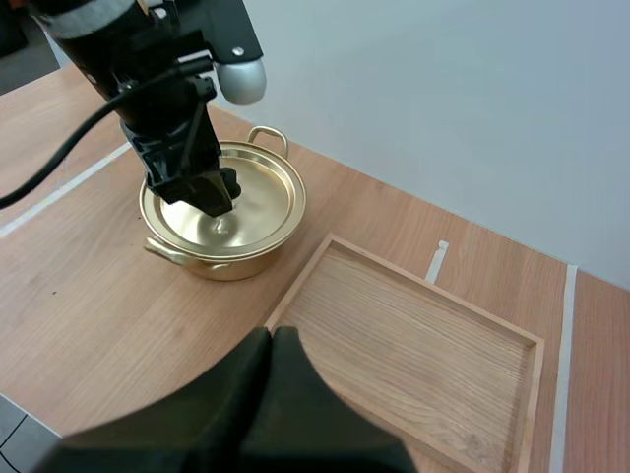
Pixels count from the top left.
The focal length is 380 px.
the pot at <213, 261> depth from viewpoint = 0.349 meters
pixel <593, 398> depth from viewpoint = 0.389 meters
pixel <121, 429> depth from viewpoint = 0.054 meters
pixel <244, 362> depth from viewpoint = 0.087 meters
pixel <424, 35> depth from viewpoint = 0.389 meters
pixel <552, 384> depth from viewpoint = 0.392 meters
